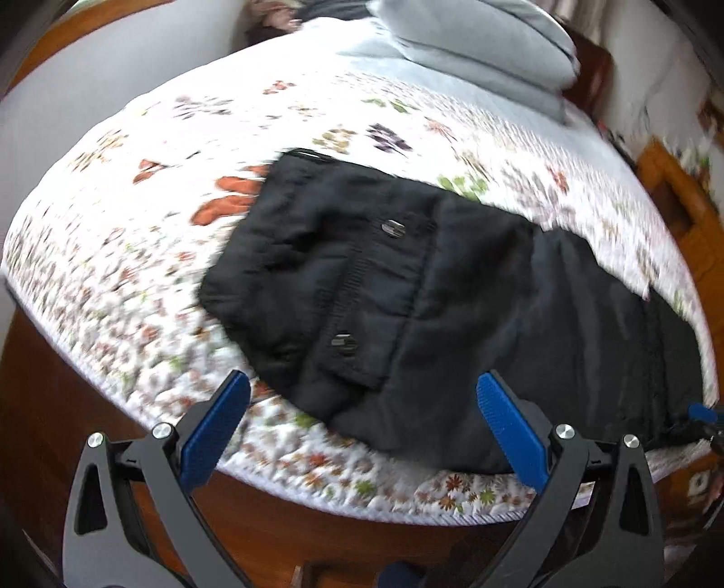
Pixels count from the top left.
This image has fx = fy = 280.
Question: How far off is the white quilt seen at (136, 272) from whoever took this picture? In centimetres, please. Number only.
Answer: 18.8

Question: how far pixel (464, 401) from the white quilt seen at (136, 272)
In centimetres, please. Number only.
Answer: 28.2

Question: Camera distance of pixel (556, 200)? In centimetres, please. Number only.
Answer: 38.1

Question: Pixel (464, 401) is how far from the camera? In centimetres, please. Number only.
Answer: 15.6

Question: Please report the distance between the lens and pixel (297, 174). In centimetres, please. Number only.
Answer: 18.9

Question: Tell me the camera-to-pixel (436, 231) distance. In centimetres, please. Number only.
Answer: 19.3

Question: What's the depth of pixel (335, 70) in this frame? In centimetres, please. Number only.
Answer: 52.4

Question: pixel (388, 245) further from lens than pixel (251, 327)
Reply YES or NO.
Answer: YES

